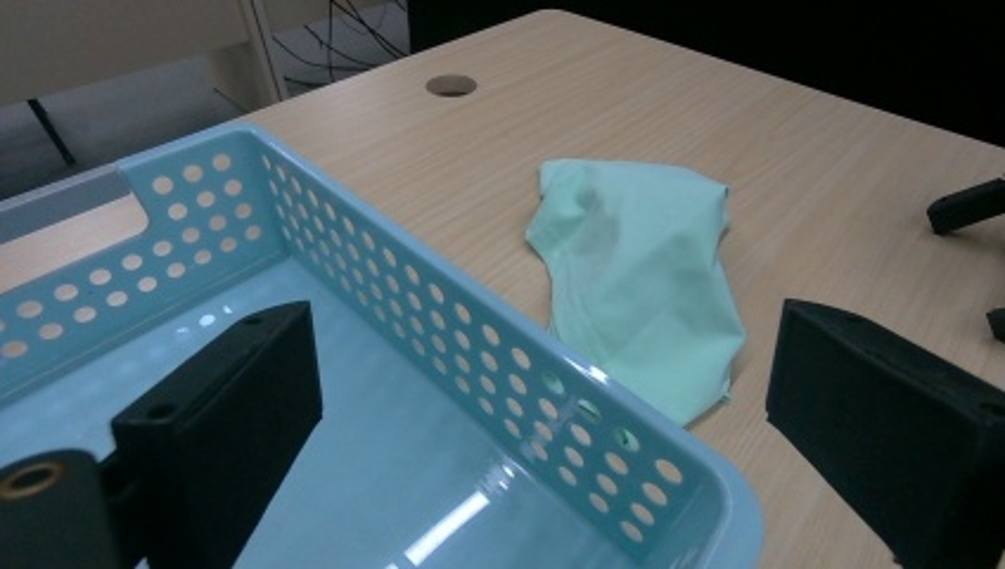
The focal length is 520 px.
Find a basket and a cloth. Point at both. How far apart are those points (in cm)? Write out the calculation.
Basket: pixel (487, 458), depth: about 22.8 cm
Cloth: pixel (629, 224), depth: about 26.5 cm
Difference in the image plane: about 13.0 cm
Depth difference = 26.5 - 22.8 = 3.7 cm
Straight-line distance = sqrt(difference in the image plane^2 + depth difference^2) = sqrt(13.0^2 + 3.7^2) = 13.5 cm
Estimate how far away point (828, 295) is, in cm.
30.6
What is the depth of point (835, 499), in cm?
22.0
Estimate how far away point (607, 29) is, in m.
0.603
